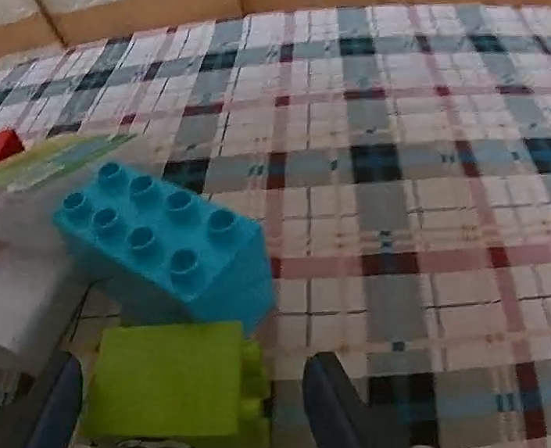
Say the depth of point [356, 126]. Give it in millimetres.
roughly 221 mm
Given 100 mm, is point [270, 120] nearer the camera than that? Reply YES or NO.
NO
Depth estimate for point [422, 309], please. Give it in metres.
roughly 0.152 m
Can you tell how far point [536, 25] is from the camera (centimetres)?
roughly 28.1 cm
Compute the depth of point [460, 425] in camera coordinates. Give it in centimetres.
roughly 12.4 cm
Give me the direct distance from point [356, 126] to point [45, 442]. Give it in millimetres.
roughly 186 mm
